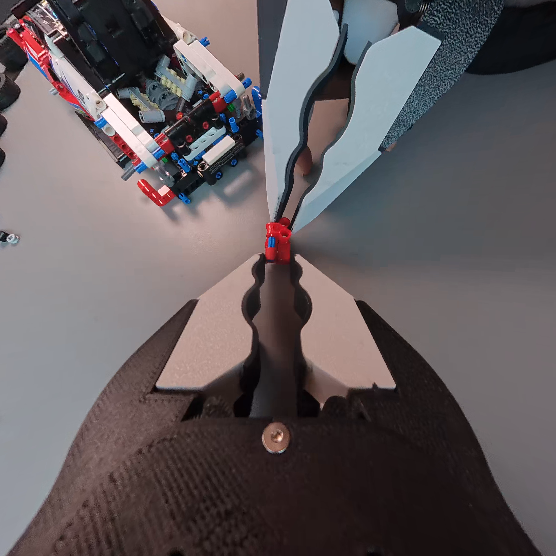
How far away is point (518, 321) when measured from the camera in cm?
12.5

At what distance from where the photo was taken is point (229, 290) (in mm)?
101

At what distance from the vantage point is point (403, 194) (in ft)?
0.519

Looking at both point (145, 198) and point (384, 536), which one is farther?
point (145, 198)

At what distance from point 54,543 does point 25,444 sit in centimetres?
18.3

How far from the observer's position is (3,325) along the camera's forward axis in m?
0.182

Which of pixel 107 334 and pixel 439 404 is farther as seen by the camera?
pixel 107 334

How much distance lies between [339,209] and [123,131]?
0.533 ft

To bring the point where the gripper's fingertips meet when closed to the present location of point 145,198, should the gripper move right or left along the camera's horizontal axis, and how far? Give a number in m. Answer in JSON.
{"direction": "left", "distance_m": 0.111}

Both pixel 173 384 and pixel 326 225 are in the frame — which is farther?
pixel 326 225

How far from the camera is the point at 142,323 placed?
163 millimetres

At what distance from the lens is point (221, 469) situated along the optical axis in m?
0.045

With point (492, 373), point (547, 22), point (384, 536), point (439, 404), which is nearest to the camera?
point (384, 536)

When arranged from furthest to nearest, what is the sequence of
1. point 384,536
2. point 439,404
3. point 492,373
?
point 492,373 → point 439,404 → point 384,536

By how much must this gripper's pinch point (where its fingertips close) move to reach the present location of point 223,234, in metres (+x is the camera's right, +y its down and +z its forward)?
(-0.040, -0.017, 0.020)

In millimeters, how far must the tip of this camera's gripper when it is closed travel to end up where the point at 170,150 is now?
120

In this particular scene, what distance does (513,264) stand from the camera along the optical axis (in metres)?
0.134

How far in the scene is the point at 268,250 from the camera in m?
0.144

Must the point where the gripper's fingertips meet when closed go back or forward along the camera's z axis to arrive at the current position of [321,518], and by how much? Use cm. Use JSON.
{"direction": "back", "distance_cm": 11.3}

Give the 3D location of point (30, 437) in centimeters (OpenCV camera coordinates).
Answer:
(-16.1, 10.4, 15.2)

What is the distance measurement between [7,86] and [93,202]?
21.3 cm

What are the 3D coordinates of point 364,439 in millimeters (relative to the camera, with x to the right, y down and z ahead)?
(18, 35, 50)

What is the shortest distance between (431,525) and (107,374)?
184 mm

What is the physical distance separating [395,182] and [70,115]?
327 millimetres

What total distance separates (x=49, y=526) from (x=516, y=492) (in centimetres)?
17.0

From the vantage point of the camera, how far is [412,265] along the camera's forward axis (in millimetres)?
143

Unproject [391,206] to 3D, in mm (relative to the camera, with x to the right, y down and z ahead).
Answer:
(76, -49, 157)
